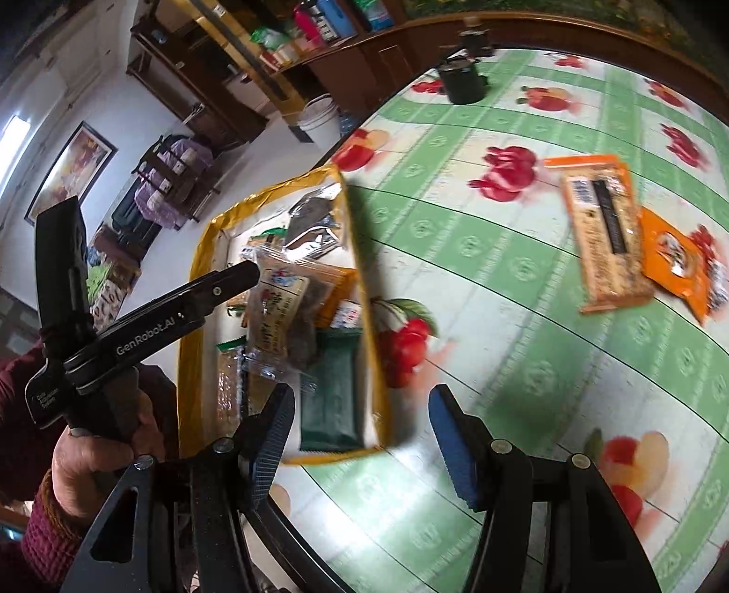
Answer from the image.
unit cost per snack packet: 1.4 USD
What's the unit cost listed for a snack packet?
1.4 USD
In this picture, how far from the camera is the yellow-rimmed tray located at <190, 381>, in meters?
approx. 0.234 m
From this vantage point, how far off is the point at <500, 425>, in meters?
approx. 0.153 m
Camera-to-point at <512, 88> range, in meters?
approx. 0.297 m
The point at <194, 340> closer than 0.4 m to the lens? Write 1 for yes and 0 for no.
1
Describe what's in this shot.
Black grippers, one held by a person, are working over a table with a green and white fruit-print cloth, a box of packaged items and a few loose packets.
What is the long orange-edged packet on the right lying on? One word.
Tablecloth
